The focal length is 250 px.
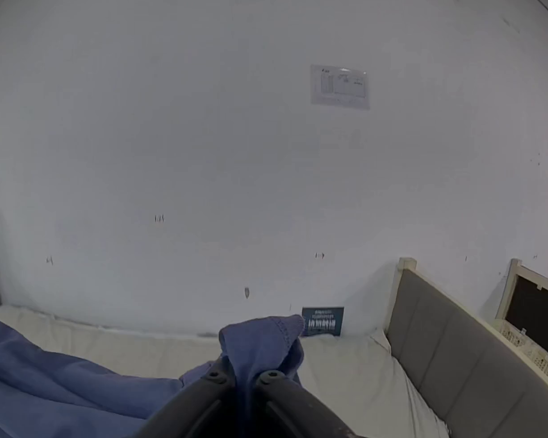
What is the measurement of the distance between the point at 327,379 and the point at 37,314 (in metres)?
1.344

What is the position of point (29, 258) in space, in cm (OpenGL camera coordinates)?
(-126.3, -16.4, -88.4)

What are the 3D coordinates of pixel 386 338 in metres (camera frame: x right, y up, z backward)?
(0.454, -0.456, -0.865)

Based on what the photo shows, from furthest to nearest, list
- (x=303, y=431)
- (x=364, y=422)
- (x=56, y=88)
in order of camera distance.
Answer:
(x=56, y=88) → (x=364, y=422) → (x=303, y=431)

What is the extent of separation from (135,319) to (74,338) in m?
0.293

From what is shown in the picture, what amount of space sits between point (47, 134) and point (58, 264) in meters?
0.632

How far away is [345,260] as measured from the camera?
0.958 m

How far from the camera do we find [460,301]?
1.015 m

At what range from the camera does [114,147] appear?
85.1 cm

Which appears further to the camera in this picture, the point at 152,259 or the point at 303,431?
the point at 152,259

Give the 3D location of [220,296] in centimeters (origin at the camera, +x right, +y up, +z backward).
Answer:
(-20.8, -30.6, -95.1)

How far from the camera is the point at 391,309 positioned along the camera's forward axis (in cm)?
89.4

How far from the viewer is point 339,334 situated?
99.0 cm

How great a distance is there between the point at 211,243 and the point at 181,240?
0.386ft

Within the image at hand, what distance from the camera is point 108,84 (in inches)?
31.88

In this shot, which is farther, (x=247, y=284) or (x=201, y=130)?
(x=247, y=284)

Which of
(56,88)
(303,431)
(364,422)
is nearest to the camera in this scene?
(303,431)

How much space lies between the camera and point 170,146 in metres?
0.868

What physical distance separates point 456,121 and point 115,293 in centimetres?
168.3

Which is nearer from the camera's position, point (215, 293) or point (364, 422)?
point (364, 422)

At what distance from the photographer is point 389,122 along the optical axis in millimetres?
892

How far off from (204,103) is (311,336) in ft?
3.281

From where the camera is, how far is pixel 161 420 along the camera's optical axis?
50 mm
